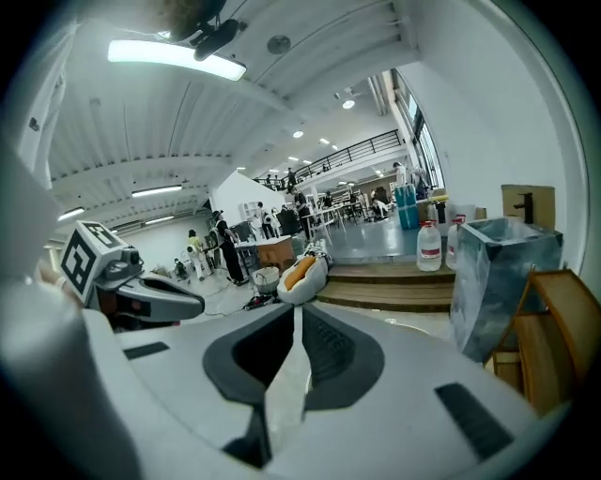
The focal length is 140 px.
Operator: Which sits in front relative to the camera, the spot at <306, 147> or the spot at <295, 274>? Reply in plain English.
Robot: For the spot at <306, 147> versus the spot at <295, 274>, closer to the camera is the spot at <295, 274>.
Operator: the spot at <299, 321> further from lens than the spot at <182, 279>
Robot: nope
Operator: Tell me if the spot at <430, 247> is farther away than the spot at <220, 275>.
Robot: nope
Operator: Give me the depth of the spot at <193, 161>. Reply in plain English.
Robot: Seen from the camera, the spot at <193, 161> lies at a depth of 7.8 ft.
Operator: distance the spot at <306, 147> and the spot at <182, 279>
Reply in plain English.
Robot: The actual distance between the spot at <306, 147> and the spot at <182, 279> is close to 27.8 ft.
